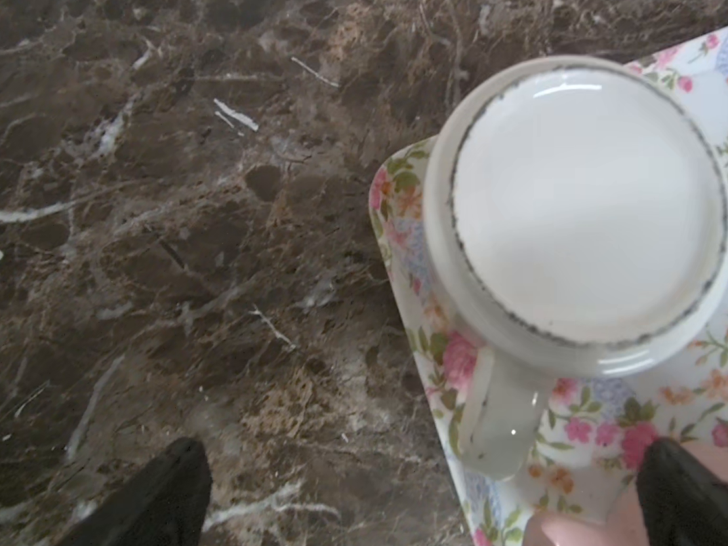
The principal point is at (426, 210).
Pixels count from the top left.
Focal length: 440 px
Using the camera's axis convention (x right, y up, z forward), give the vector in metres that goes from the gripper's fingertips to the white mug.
(0.040, 0.054, 0.017)
